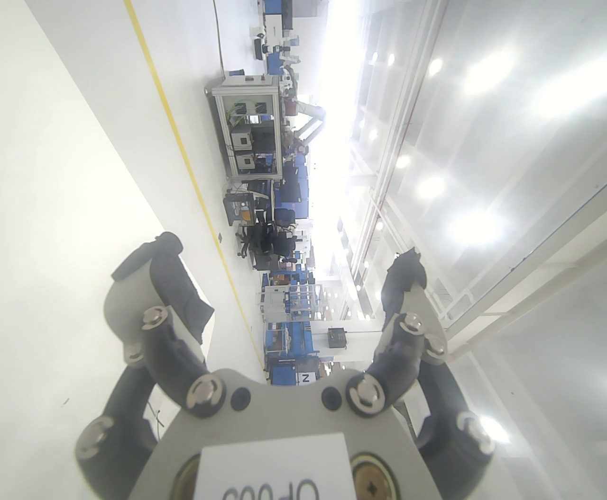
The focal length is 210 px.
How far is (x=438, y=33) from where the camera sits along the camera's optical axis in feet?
16.800

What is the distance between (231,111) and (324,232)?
18.310ft

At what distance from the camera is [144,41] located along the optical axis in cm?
162.3

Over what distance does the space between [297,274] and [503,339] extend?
527.0cm

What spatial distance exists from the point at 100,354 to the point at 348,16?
29.331 ft

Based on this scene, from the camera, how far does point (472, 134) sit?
4.587 m

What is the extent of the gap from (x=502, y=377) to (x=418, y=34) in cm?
836.8

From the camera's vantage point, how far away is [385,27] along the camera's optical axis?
19.630 feet

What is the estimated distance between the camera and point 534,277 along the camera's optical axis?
3798 millimetres

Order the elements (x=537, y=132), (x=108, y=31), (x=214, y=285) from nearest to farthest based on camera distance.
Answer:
1. (x=108, y=31)
2. (x=214, y=285)
3. (x=537, y=132)

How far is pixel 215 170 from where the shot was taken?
2891 millimetres

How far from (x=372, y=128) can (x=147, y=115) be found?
7498mm

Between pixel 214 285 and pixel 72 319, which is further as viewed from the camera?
pixel 214 285

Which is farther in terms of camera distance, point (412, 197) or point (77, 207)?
point (412, 197)

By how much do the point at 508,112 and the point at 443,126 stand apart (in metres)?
1.384

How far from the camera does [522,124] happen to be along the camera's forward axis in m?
3.763

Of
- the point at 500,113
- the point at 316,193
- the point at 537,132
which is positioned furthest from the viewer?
the point at 316,193

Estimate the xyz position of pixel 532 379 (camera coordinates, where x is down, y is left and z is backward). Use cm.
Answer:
(260.1, -476.0, -417.3)

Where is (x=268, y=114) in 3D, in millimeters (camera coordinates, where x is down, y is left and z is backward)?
(-1909, 331, -3005)

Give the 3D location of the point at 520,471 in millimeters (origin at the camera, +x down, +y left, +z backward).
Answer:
(4494, -4602, -4238)

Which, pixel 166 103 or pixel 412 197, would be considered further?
pixel 412 197

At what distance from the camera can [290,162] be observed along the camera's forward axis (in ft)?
11.751

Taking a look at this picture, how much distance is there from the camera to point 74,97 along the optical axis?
1.096ft
